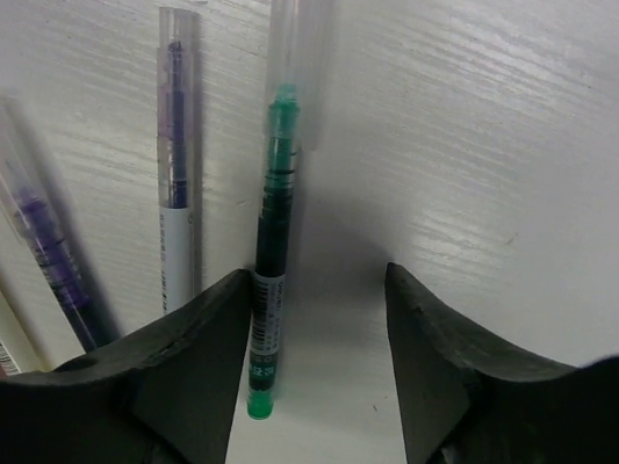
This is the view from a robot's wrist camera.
Input: Say the depth of the surface at (88, 195). Measure in centimeters. A rough figure will do.
Output: 14cm
Input: Give the pixel coordinates of the slim green-ink pen.
Output: (272, 226)
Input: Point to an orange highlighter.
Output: No orange highlighter in view, so I can't say.
